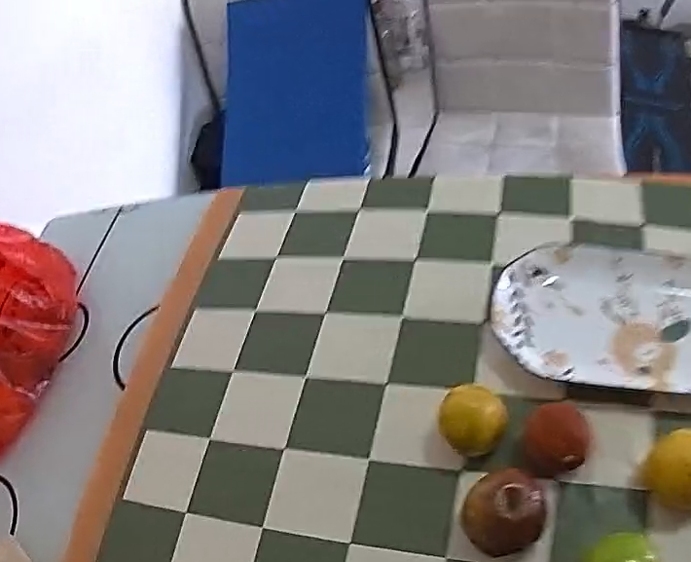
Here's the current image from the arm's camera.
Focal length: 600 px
Where in the image can you see an oval patterned plate?

(642, 320)

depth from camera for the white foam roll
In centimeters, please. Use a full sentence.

This image doesn't seem to have a white foam roll in it.

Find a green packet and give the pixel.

I don't see any green packet in this image.

